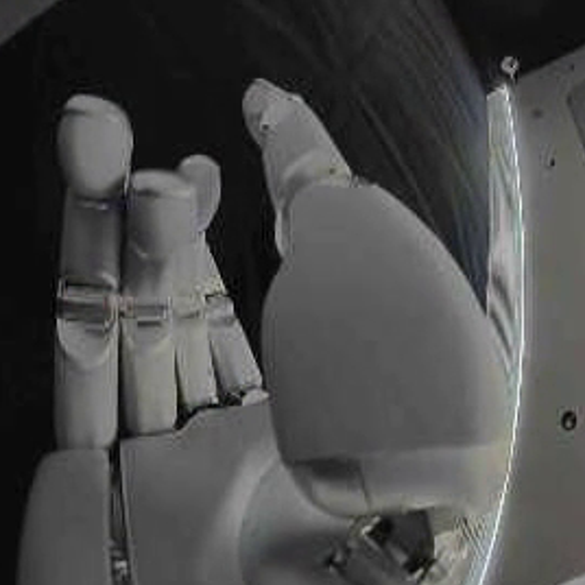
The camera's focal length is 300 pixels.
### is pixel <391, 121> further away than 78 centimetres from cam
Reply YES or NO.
YES

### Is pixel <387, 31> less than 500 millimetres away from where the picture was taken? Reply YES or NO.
NO

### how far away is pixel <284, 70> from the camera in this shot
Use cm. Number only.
79.4

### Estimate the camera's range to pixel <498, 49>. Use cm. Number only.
224.6

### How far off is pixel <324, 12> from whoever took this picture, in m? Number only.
0.938

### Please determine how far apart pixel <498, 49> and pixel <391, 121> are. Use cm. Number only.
250.7

